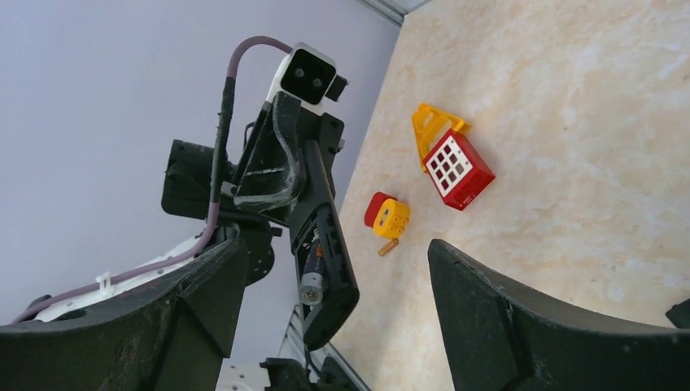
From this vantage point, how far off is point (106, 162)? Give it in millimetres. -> 631 millimetres
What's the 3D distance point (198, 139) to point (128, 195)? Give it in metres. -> 0.164 metres
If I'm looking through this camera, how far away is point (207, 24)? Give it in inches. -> 26.8 inches
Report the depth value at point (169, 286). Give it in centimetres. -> 9.1 centimetres
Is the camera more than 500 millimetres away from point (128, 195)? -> yes
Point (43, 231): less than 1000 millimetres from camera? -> yes
